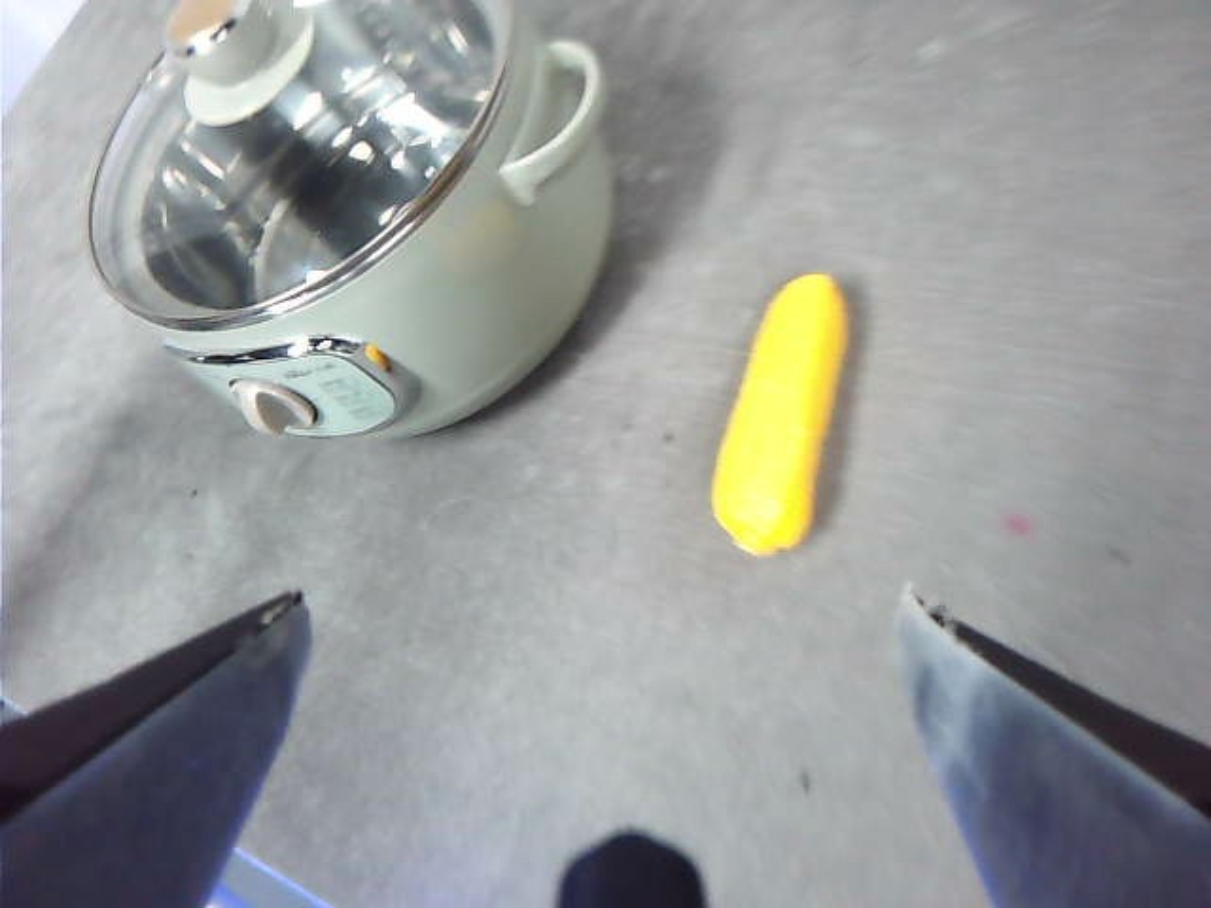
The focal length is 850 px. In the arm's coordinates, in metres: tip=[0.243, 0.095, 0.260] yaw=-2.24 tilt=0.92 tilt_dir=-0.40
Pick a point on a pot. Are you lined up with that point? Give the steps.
Pot: at (351, 212)
Spot straight below the gripper: (829, 823)
Gap right in the image ~ -0.235 m
Gap up in the image ~ 0.331 m
Image right, in the arm's axes = (cos(yaw), sin(yaw)) = (cos(-2.24), sin(-2.24)) = (-0.620, -0.784)
Image up, in the arm's axes = (-sin(yaw), cos(yaw)) = (0.784, -0.620)
Move = gap right * image right + gap up * image up = -0.235 * (-0.620, -0.784) + 0.331 * (0.784, -0.620) = (0.405, -0.021) m
New position = tip + move = (0.243, 0.095) + (0.405, -0.021) = (0.648, 0.074) m
Length of the move = sqrt(0.405**2 + (-0.021)**2) = 0.406 m
Lined up (within 0.02 m)? 0.406 >= 0.02, so no
